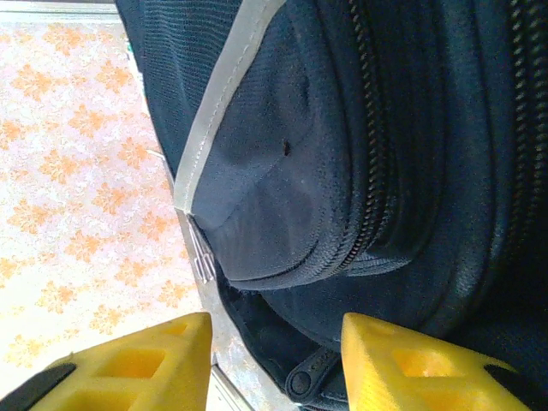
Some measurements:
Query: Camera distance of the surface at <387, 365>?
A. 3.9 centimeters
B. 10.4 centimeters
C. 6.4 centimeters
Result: C
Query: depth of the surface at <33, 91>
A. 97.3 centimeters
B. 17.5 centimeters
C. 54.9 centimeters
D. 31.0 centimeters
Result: C
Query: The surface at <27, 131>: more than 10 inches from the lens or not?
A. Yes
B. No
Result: A
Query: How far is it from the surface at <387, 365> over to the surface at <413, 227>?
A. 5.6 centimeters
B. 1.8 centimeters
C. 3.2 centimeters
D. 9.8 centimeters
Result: C
